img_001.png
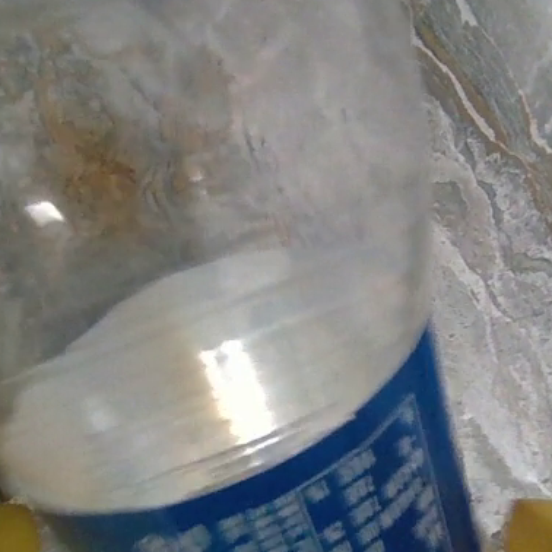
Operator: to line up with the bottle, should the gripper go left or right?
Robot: left
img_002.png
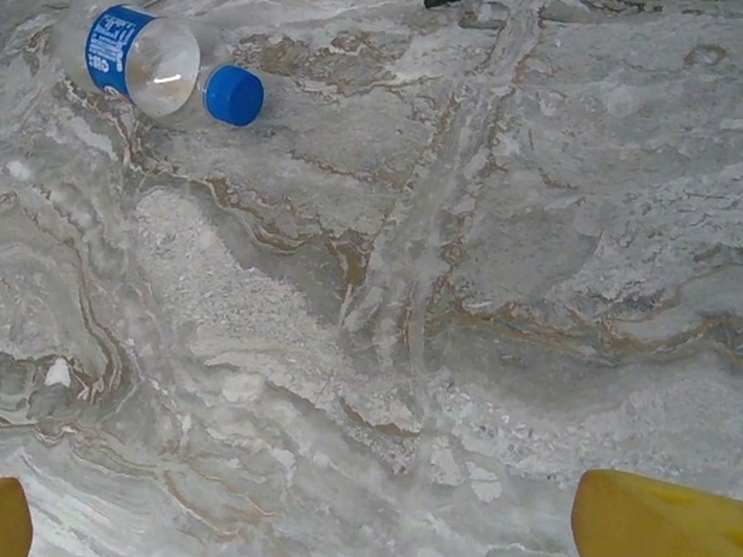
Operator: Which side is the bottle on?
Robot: left
